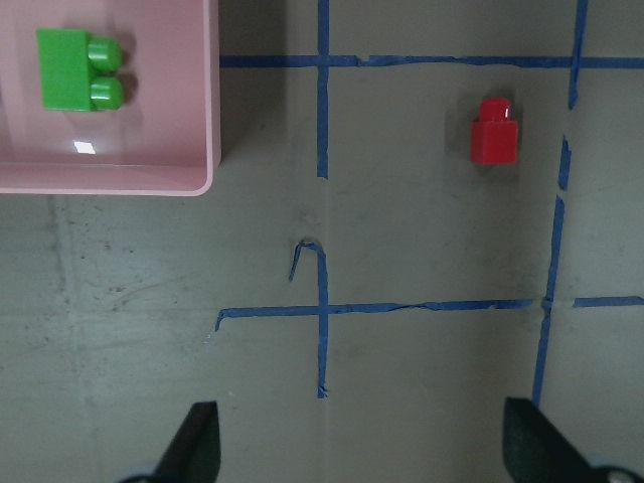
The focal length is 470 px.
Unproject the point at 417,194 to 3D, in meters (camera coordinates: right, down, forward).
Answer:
(0.090, -0.046, 0.455)

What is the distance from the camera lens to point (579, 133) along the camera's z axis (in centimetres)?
45.1

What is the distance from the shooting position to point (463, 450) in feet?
1.75

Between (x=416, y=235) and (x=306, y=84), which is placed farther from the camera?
(x=416, y=235)

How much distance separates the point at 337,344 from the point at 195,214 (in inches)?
7.70

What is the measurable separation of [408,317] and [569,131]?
240mm

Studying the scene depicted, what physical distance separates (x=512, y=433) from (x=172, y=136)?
0.38m

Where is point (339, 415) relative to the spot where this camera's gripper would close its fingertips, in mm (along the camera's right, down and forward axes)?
(5, 132, 351)

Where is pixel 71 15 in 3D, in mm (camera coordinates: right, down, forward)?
(-214, -192, 395)

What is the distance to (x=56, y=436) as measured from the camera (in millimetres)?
495

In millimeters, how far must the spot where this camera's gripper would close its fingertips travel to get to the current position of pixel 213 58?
292

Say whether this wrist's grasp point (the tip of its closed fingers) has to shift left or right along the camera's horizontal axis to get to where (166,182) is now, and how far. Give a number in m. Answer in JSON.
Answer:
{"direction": "left", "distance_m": 0.133}

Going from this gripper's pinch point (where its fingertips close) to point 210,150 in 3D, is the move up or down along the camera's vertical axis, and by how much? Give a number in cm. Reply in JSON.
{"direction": "up", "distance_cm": 12.2}

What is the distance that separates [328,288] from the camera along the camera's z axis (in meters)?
0.47

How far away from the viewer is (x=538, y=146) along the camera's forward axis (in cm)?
45.1

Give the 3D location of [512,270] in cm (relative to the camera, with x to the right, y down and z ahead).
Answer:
(19.4, 2.9, 48.1)

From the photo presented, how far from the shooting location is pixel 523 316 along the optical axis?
1.624 ft

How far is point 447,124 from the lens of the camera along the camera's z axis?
1.446 feet

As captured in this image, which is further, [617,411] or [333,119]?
[617,411]

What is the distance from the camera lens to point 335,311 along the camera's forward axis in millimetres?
480

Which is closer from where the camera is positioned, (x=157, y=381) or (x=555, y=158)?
(x=555, y=158)

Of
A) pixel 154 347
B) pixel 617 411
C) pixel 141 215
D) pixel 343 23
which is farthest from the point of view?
pixel 617 411

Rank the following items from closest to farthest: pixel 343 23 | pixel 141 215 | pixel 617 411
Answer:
pixel 343 23, pixel 141 215, pixel 617 411

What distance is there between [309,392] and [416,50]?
358 millimetres

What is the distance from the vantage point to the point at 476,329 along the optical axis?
1.626 feet

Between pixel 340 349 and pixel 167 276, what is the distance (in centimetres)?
19.1

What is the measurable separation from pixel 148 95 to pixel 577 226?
0.43 metres
